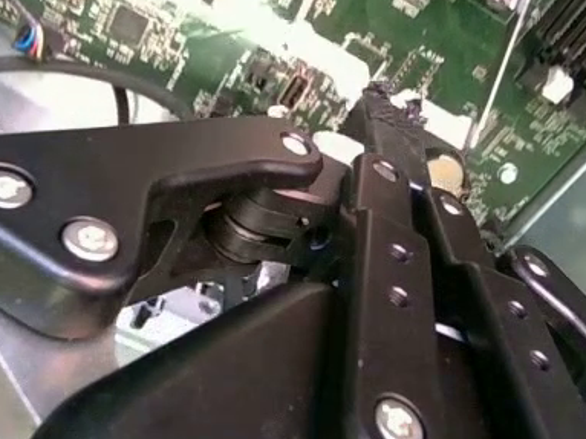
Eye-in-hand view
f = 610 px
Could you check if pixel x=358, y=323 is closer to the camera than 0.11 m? Yes.
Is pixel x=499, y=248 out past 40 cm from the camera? No.
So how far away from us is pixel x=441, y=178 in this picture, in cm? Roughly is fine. 22 cm.
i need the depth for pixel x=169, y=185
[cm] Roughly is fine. 9 cm.
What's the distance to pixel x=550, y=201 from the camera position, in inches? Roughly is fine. 9 in.
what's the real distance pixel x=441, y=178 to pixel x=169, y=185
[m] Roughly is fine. 0.15 m.
